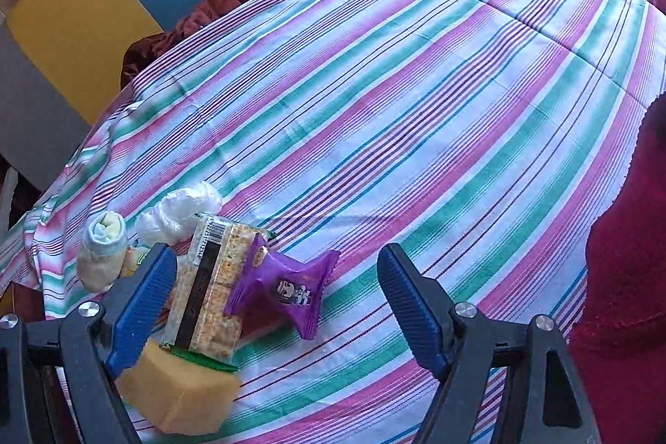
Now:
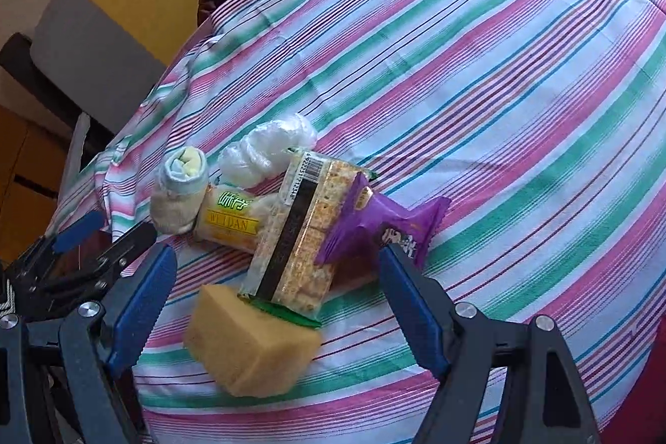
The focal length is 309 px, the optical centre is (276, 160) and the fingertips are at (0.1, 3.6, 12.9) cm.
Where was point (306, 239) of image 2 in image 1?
[214, 294]
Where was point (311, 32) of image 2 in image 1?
[220, 101]
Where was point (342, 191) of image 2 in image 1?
[243, 250]
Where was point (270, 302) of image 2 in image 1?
[187, 350]
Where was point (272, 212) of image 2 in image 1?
[183, 271]
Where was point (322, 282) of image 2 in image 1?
[232, 331]
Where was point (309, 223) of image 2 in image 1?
[215, 279]
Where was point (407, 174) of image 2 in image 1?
[302, 232]
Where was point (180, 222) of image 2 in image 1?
[104, 281]
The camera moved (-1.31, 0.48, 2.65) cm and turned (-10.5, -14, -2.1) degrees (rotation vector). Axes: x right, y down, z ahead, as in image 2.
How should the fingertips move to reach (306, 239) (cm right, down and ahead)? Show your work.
In image 1: (214, 294)
Lens distortion: too large to triangulate
Depth by eye: about 17.9 cm
Right of the camera = (x - centre x) * depth / focal length = (306 - 276) * 17.9 / 309 = 1.7 cm
Down from the camera = (y - centre y) * depth / focal length = (239 - 160) * 17.9 / 309 = 4.6 cm
Offset = (right, down, depth) - fingertips = (1.7, 4.6, 17.9) - (0.1, 3.6, 12.9) = (1.6, 1.0, 5.0) cm
Between the fingers? no
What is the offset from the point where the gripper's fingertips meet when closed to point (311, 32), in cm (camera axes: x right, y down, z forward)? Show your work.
In image 1: (220, 101)
Lens distortion: too large to triangulate
Depth by eye: about 30.4 cm
Right of the camera: about 3.7 cm
Down from the camera: about -13.4 cm
Offset = (right, down, depth) - fingertips = (3.7, -13.4, 30.4) - (0.1, 3.6, 12.9) = (3.6, -17.0, 17.5) cm
Between the fingers? no
